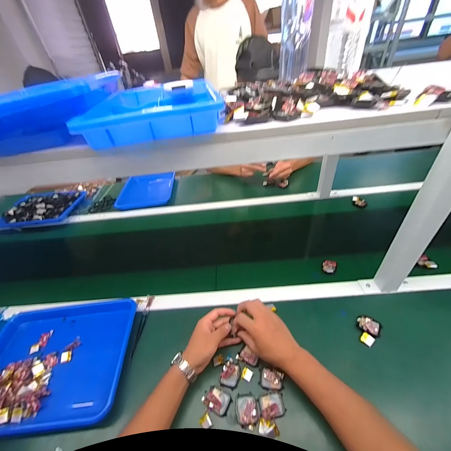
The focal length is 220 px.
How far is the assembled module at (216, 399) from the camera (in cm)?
42.2
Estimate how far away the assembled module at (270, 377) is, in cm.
43.9
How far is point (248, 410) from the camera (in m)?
0.400
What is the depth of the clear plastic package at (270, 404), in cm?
40.7
